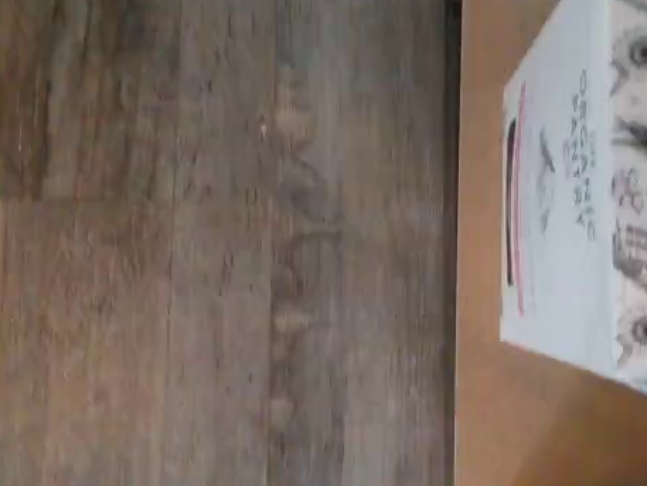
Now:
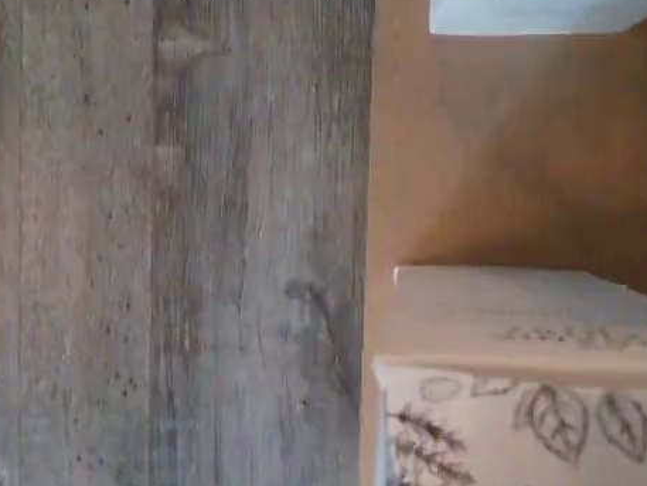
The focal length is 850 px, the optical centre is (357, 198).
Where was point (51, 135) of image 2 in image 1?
[190, 393]
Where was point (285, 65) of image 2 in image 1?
[373, 335]
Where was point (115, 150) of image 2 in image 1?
[239, 404]
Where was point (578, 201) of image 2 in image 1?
[614, 468]
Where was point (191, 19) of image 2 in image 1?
[300, 299]
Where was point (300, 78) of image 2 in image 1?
[385, 344]
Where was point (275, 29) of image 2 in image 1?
[365, 306]
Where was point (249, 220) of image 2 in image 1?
[345, 460]
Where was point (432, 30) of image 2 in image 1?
[501, 338]
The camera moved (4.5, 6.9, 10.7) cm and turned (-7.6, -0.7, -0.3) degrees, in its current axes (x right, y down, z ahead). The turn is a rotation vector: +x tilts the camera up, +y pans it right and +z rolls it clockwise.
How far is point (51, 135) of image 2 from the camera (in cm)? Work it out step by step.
In image 1: (190, 393)
Lens distortion: small
With the camera's turn undone = (190, 393) rotated by (7.6, 0.7, 0.3) degrees = (203, 276)
Shift in x = 203 − 51 = 152 px
Pixels from centre = 203 − 357 = -154 px
Depth = (focal length × move right − pixels from centre × move ahead) / shift = (850 × 4.5 − (-154) × 10.7) / 152 = (3825 − (-1647.8)) / 152 = 5472.8 / 152 = 36.0 cm
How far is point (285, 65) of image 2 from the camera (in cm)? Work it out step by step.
In image 1: (373, 335)
Lens distortion: small
With the camera's turn undone = (373, 335) rotated by (7.6, 0.7, 0.3) degrees = (383, 221)
Shift in y = 221 − 65 = 156 px
Pixels from centre = 221 − 198 = 23 px
Depth = (focal length × move down − pixels from centre × move ahead) / shift = (850 × 6.9 − 23 × 10.7) / 156 = (5865 − 246.1) / 156 = 5618.9 / 156 = 36.0 cm
